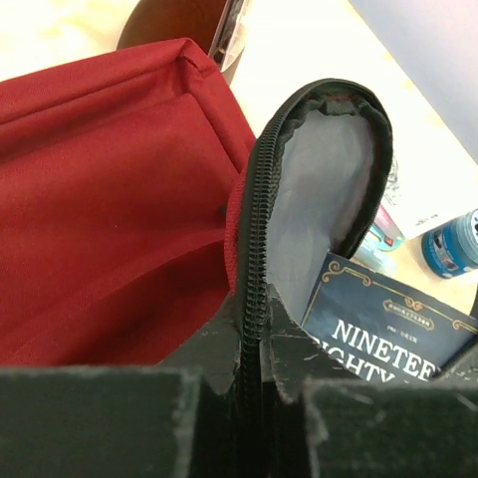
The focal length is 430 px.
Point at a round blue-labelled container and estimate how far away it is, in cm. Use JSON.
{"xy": [457, 249], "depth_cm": 48.4}
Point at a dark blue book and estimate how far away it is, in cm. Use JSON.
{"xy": [392, 334], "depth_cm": 29.5}
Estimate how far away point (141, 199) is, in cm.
31.7
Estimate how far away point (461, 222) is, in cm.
48.4
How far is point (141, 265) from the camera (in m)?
0.308
